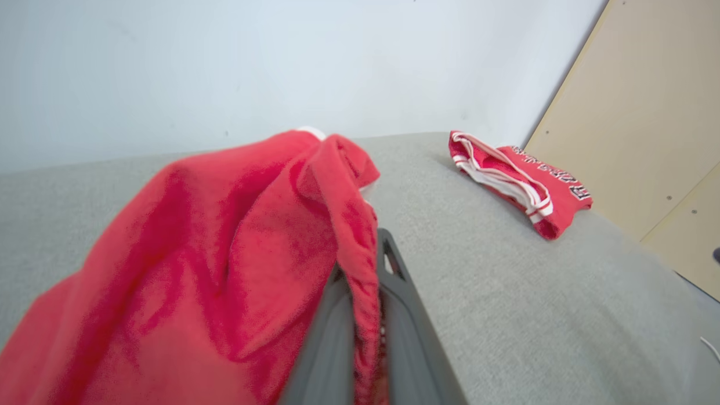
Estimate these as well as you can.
the surface at x=553, y=195 compared to the surface at x=642, y=336, nearer: surface at x=642, y=336
the surface at x=129, y=186 to the surface at x=642, y=336 dist (cm): 48.4
the surface at x=129, y=186 depth from viewpoint (cm): 24.8
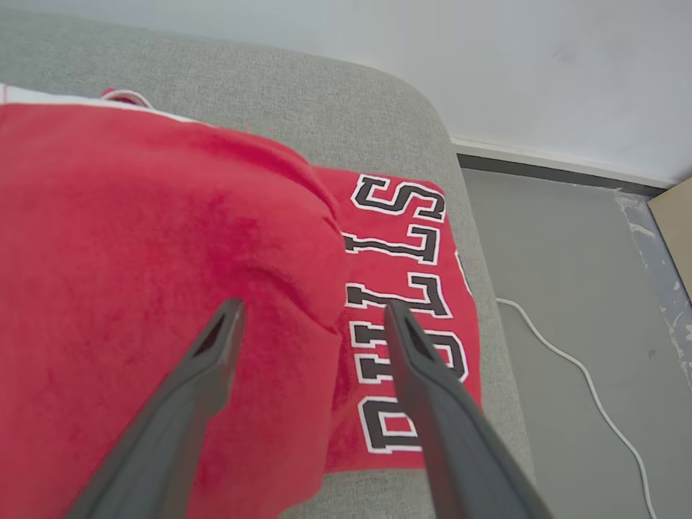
the surface at x=670, y=167 compared to the surface at x=340, y=501, nearer: surface at x=340, y=501
the surface at x=326, y=69 to the surface at x=459, y=420 dist (cm): 32.8
the surface at x=326, y=69 depth from viewpoint (cm): 32.2
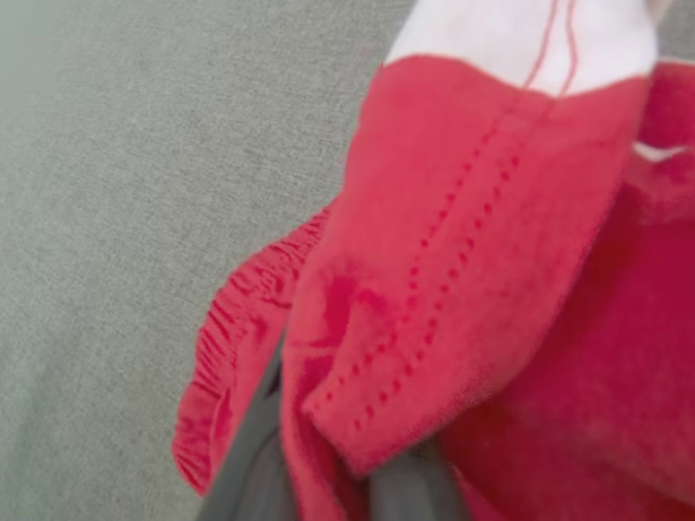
the surface at x=202, y=144 to the surface at x=55, y=192 dist (cm): 11.4
the surface at x=55, y=192 depth from viewpoint (cm): 30.4
